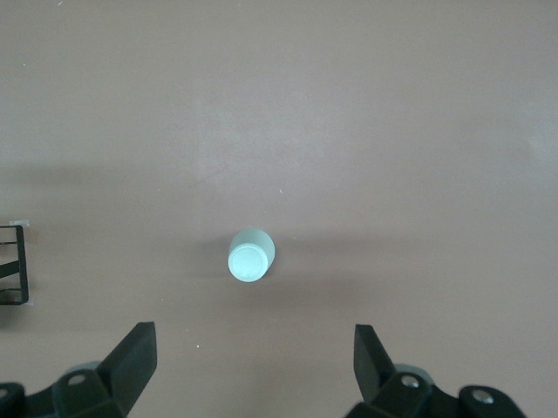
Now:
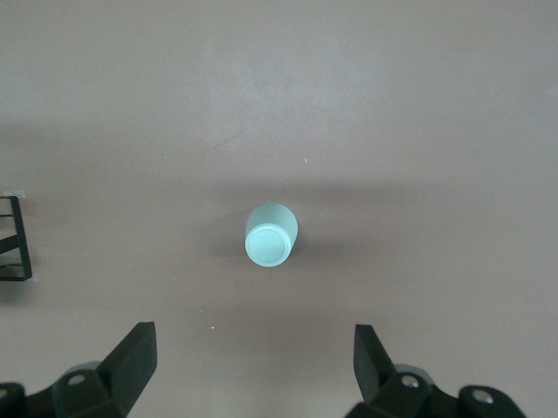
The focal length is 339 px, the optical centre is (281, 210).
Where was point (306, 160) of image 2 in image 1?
[281, 191]
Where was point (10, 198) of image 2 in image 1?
[15, 227]
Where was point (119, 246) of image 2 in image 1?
[113, 270]
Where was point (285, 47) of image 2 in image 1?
[262, 98]
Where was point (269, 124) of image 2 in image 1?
[249, 160]
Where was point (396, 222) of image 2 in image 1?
[360, 244]
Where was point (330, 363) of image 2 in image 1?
[308, 378]
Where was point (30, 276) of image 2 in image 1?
[26, 300]
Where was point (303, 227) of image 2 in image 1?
[280, 249]
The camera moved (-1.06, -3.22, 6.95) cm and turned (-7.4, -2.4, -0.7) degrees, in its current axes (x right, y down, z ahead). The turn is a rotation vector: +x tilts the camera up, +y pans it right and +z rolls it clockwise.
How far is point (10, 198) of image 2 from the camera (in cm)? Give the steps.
In image 1: (15, 227)
Lens distortion: small
Corrected for the turn = (15, 227) rotated by (7.4, 2.4, 0.7) degrees = (37, 180)
Disparity in x = 37 - 10 = 27 px
Pixels from centre = 37 - 281 = -244 px
Depth = (focal length * move right - pixels from centre * move ahead) / disparity = (339 * (-1.06) - (-244) * 6.95) / 27 = (-359.34 - (-1695.8)) / 27 = 1336.46 / 27 = 49.5 cm
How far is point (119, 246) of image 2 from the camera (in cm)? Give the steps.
In image 1: (113, 270)
Lens distortion: small
Corrected for the turn = (113, 270) rotated by (7.4, 2.4, 0.7) degrees = (132, 223)
Disparity in y = 223 - 246 = -23 px
Pixels from centre = 223 - 210 = 13 px
Depth = (focal length * move down - pixels from centre * move ahead) / disparity = (339 * (-3.22) - 13 * 6.95) / (-23) = (-1091.58 - 90.35) / (-23) = -1181.93 / (-23) = 51.4 cm
